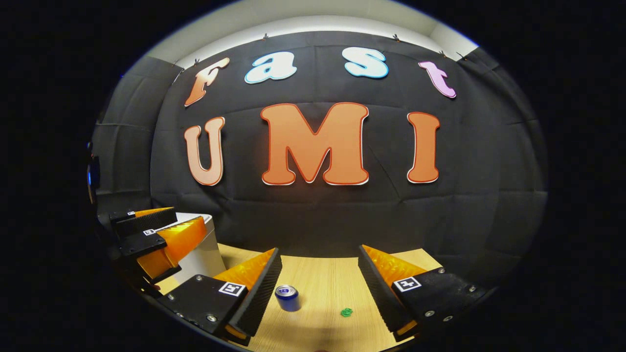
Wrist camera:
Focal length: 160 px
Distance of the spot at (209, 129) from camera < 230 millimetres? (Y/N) N.
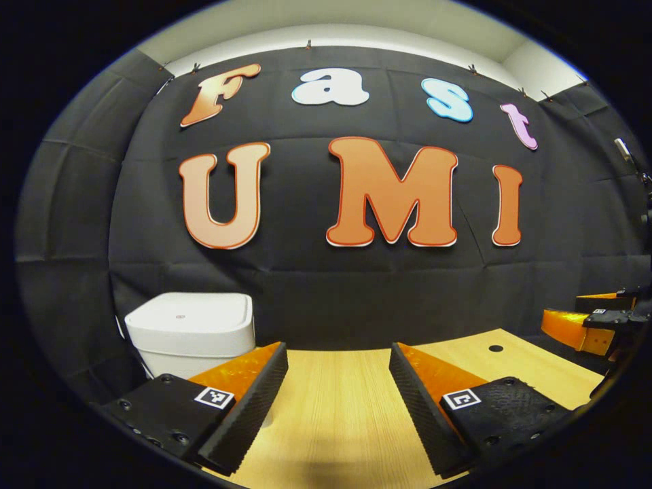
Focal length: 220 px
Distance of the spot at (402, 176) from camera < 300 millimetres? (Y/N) N.
